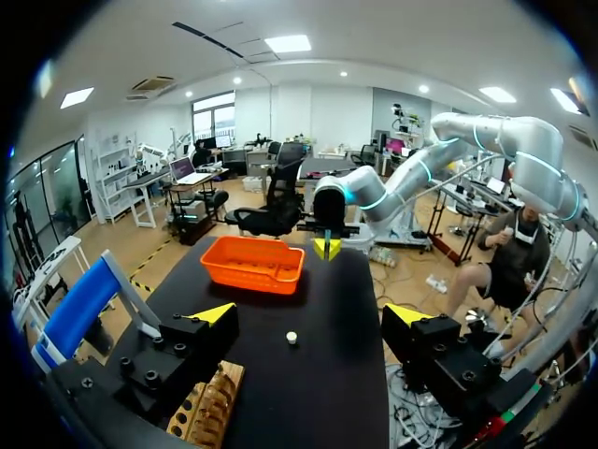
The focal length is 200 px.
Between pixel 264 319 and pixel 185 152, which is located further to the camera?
pixel 185 152

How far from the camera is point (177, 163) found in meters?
1.732

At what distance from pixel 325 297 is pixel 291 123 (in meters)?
4.856

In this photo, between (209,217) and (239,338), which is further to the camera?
(209,217)

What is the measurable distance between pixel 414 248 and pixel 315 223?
2.081 m

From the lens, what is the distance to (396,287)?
157.9cm

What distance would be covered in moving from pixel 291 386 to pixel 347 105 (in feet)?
17.340

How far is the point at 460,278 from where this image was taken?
1.030 m

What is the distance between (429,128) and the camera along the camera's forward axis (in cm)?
413.0

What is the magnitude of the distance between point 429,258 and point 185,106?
6.974 metres

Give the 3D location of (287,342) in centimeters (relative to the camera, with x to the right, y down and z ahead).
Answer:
(-4.9, 24.9, 40.7)

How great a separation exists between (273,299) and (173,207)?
2.087 meters

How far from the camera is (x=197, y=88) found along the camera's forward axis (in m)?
3.170

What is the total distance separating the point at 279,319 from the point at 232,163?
5.113 m

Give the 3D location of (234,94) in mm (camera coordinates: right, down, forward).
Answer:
(-2076, -3897, 4209)

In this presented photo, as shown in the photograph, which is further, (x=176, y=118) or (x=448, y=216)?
(x=176, y=118)

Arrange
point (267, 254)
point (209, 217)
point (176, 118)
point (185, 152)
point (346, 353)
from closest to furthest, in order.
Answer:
point (346, 353) < point (267, 254) < point (209, 217) < point (185, 152) < point (176, 118)

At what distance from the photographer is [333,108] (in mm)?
4198

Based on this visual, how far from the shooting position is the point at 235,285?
54.8cm

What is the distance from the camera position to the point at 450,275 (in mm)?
1673

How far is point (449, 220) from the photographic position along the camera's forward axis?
2906mm

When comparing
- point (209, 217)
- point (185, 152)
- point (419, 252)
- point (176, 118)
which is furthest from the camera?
point (176, 118)

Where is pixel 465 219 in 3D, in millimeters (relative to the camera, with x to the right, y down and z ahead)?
(2940, -283, 2866)
